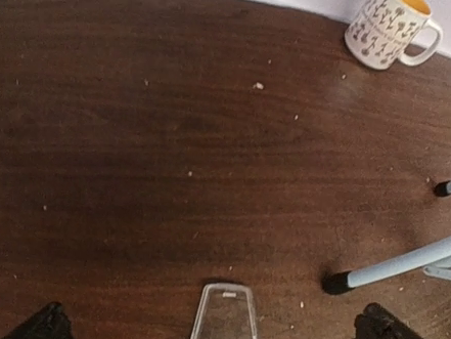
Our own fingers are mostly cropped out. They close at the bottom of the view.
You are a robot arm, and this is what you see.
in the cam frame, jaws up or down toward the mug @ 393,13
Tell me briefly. Up from the camera's view.
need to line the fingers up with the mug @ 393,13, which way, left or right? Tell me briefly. Looks like right.
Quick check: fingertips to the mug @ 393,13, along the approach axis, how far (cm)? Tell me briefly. Something like 36.4 cm.
